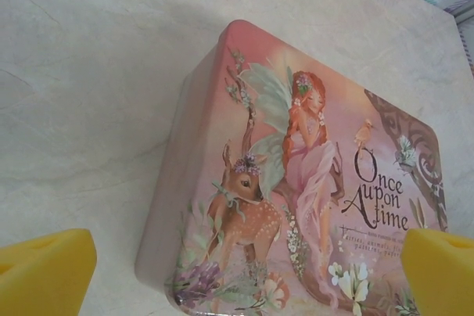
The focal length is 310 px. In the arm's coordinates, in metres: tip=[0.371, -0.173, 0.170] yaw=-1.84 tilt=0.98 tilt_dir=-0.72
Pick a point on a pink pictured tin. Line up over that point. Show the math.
Pink pictured tin: pixel (298, 179)
Going straight down, the gripper lands at: (168, 249)
Error right in the image ≈ 0.079 m
Error up in the image ≈ 0.041 m
Image right, in the arm's axes = (cos(yaw), sin(yaw)) = (cos(-1.84), sin(-1.84)) = (-0.266, -0.964)
Image up, in the arm's axes = (-sin(yaw), cos(yaw)) = (0.964, -0.266)
Move = error right × image right + error up × image up = 0.079 × (-0.266, -0.964) + 0.041 × (0.964, -0.266) = (0.019, -0.087) m
Target = tip + move = (0.371, -0.173) + (0.019, -0.087) = (0.390, -0.260) m
Length of the move = √(0.019² + (-0.087)²) = 0.089 m
Lined up before moving (within 0.02 m)? 0.089 ≥ 0.02, so no
